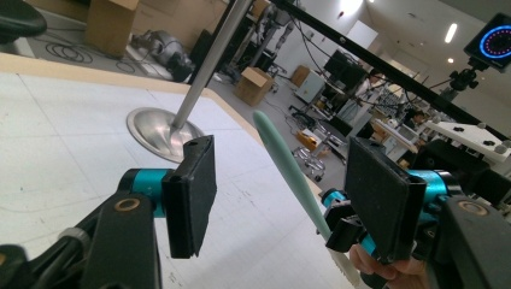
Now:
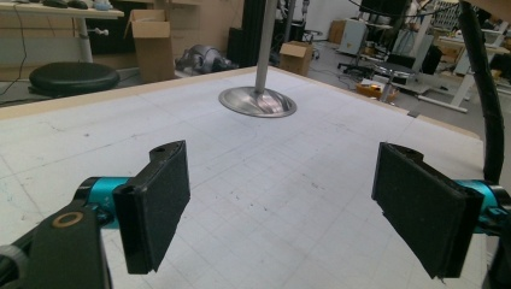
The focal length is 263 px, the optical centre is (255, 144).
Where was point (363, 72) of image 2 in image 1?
[308, 122]
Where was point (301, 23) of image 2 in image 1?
[272, 55]
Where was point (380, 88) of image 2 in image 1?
[316, 142]
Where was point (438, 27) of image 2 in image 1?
[378, 108]
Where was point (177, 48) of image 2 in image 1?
[141, 24]
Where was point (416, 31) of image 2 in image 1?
[360, 106]
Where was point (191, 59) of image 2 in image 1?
[150, 42]
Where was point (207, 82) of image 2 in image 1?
[128, 89]
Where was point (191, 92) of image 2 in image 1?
[98, 95]
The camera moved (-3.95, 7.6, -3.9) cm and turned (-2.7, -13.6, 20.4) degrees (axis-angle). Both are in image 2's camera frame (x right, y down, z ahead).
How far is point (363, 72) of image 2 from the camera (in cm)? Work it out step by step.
In image 1: (308, 122)
Lens distortion: small
Corrected for the turn = (308, 122) rotated by (2.7, 13.6, -20.4) degrees = (362, 77)
Parallax in y = 77 - 72 = 5 px, too small to triangulate
Depth ~ 345.7 cm
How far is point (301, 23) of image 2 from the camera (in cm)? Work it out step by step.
In image 1: (272, 55)
Lens distortion: small
Corrected for the turn = (272, 55) rotated by (2.7, 13.6, -20.4) degrees = (300, 27)
Parallax in y = 27 - 23 = 4 px, too small to triangulate
Depth ~ 350.7 cm
